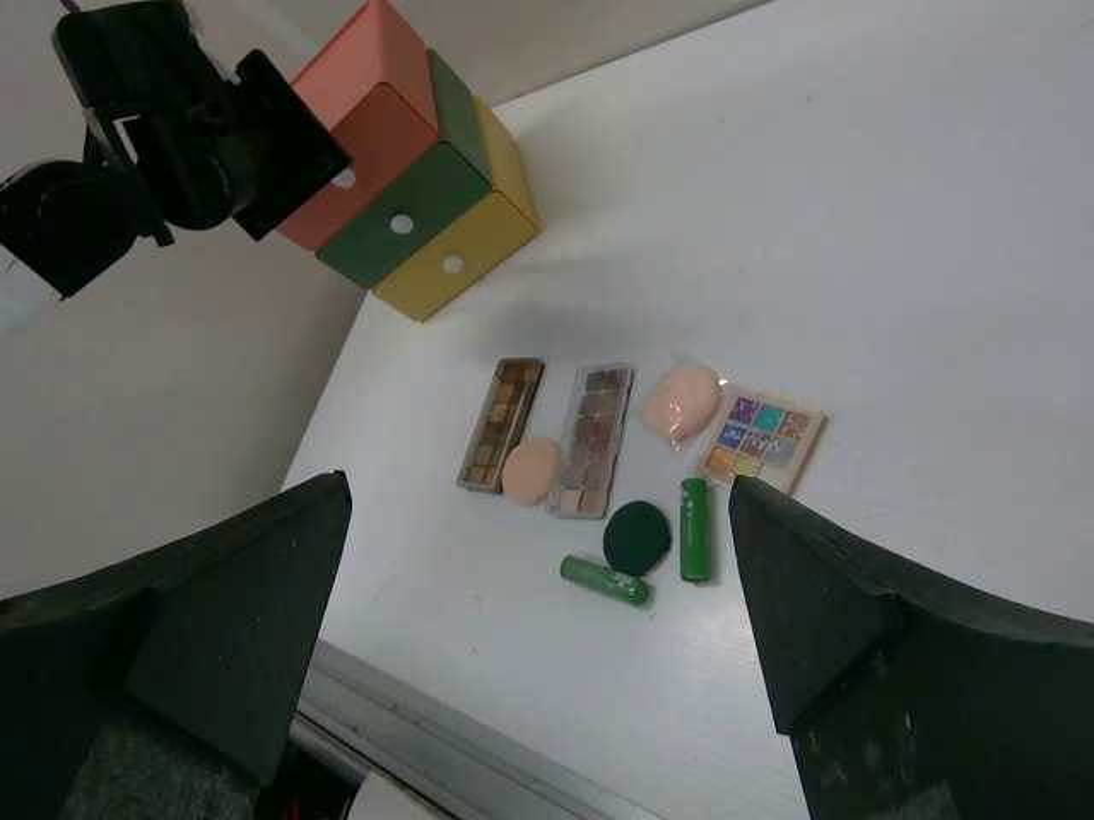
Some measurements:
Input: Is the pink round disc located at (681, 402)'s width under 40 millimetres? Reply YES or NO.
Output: NO
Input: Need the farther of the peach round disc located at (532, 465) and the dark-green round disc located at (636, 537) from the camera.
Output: the peach round disc
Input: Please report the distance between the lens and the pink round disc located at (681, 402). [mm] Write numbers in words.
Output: four hundred ninety-one millimetres
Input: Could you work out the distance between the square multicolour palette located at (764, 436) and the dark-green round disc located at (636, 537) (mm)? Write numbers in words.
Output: one hundred twelve millimetres
